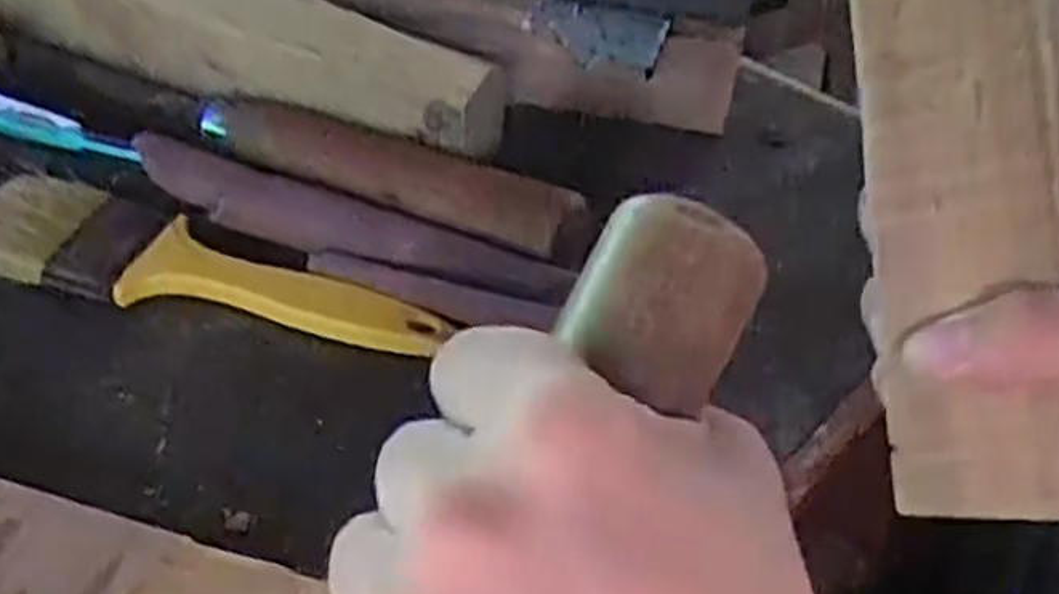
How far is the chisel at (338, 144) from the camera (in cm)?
39.9
